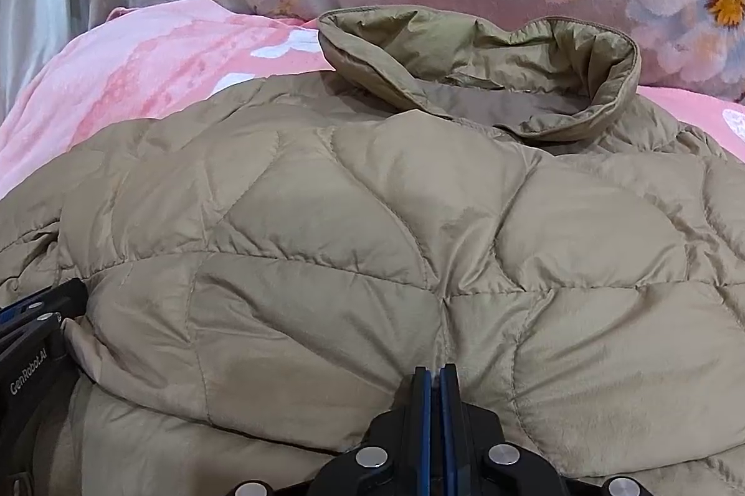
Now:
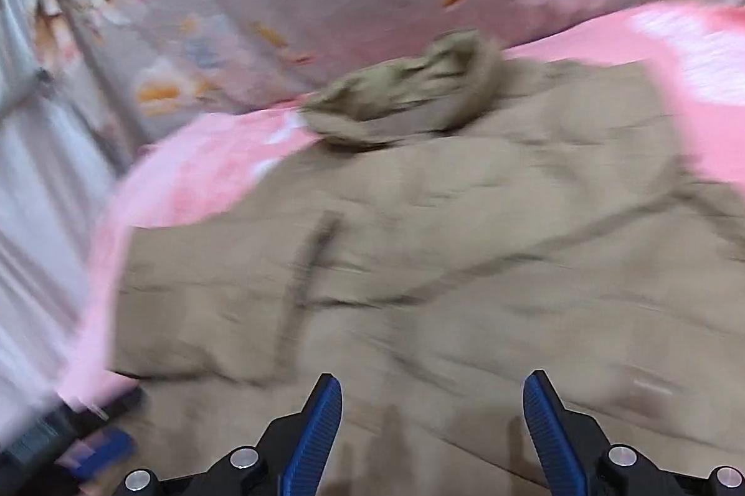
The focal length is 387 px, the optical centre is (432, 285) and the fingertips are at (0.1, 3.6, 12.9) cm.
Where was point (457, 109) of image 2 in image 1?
[577, 124]
